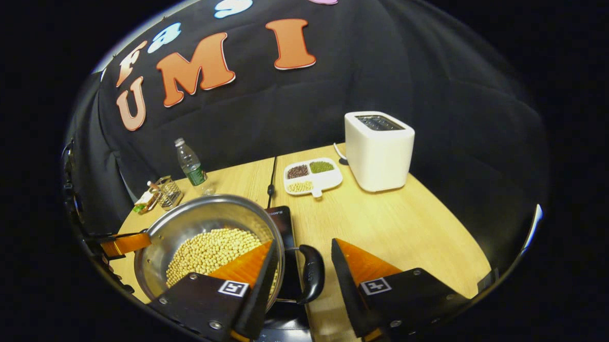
Query: What's the distance to the white toaster seen at [378, 151] from the camera position in centimetres?
Result: 28.1 centimetres
Query: Quick sanity check: the spot at [398, 197] more than 68 centimetres out from the camera? (Y/N)
Result: N
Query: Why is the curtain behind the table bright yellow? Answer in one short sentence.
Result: The curtain is black, not yellow.
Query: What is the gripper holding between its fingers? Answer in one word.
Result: Nothing
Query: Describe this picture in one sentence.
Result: A gripper with two orange-tipped fingers reaches over a wooden table holding a metal pot of yellow beans, a divided white dish, a bottle and a white appliance, with a black curtain bearing colourful letters behind.
